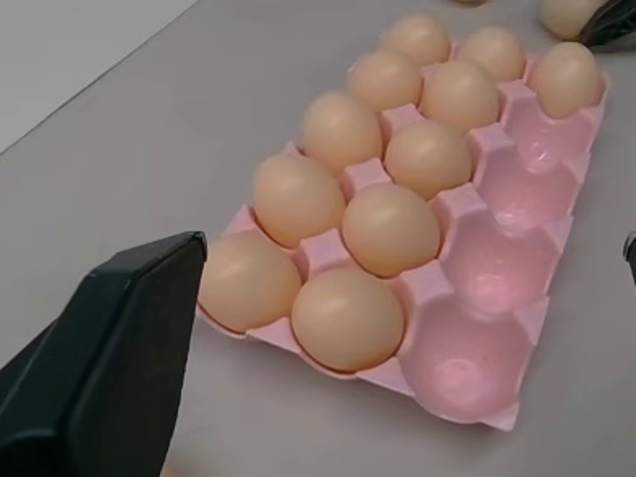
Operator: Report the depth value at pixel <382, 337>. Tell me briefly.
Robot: Close to 23.3 centimeters.
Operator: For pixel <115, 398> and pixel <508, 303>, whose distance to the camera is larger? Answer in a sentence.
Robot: That's pixel <508, 303>.
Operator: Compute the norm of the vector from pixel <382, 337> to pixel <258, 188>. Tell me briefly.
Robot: Looks like 8.8 centimeters.
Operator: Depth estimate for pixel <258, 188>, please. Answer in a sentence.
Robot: It's roughly 27.7 centimeters from the lens.
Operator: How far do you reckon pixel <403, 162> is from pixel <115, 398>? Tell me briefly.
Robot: Best guess: 22.2 centimeters.
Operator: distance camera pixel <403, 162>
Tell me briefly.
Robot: Close to 27.8 centimeters.
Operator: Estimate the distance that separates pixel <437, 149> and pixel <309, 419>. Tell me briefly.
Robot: approx 12.6 centimeters
